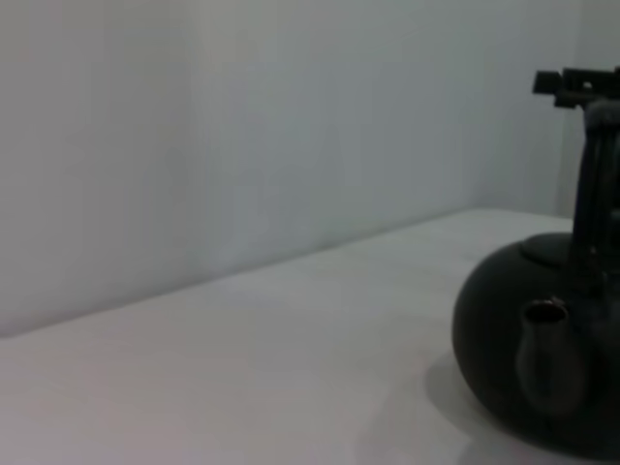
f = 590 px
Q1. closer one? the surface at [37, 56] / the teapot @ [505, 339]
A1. the teapot @ [505, 339]

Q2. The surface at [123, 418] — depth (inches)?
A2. 14.0 in

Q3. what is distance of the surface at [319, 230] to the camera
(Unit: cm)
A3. 67.2 cm

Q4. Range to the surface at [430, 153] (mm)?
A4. 792 mm

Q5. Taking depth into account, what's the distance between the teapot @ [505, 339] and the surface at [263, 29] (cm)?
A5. 36.6 cm

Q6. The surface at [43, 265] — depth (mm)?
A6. 452 mm

